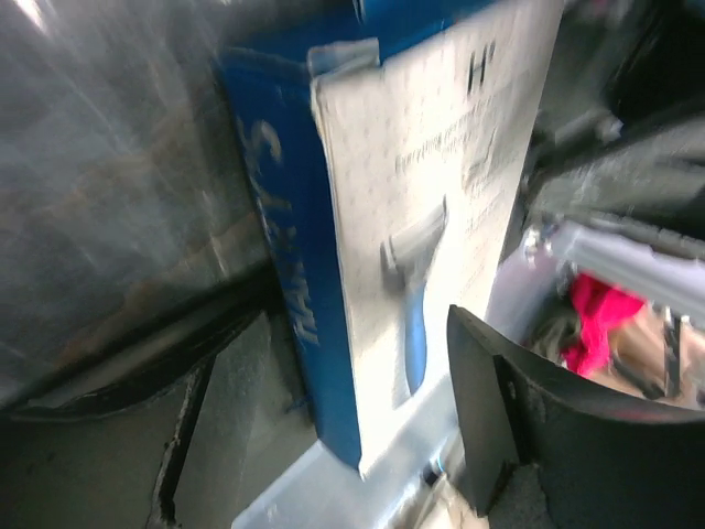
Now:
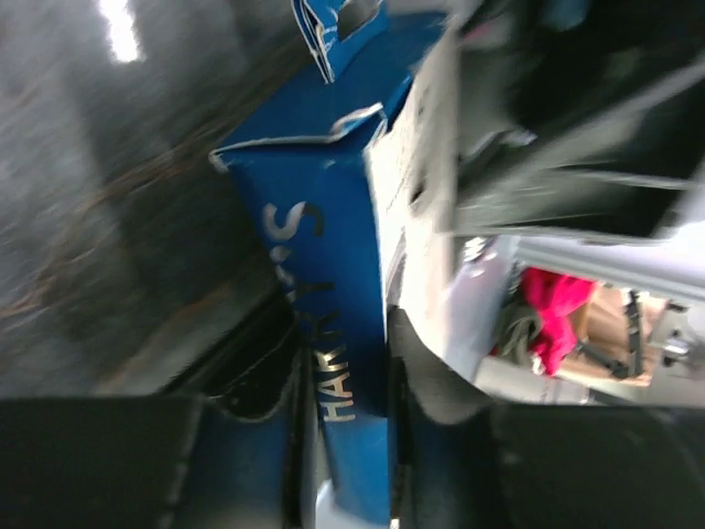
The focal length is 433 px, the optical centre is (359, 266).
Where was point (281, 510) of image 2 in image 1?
on the gripper
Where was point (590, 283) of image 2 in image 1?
[639, 302]
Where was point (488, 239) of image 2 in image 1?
[552, 229]
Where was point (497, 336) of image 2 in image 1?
[531, 331]
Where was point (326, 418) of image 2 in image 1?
moved
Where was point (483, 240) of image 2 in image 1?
[546, 229]
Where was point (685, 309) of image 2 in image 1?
out of view
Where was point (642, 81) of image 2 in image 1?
out of view
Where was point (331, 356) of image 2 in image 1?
moved
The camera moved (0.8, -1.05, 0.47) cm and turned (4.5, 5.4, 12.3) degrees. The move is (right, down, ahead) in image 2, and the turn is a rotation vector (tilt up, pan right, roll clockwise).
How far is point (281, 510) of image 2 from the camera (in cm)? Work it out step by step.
Match in image 1: it moves with the camera, so can't triangulate
Estimated depth: about 7.2 cm
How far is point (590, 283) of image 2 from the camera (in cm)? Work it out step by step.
Match in image 1: (639, 302)
Lens distortion: small
Corrected for the turn = (639, 302) rotated by (-4.5, -5.4, -12.3) degrees = (590, 280)
Shift in y = 280 - 283 = -3 px, too small to triangulate
Estimated depth: about 79.4 cm
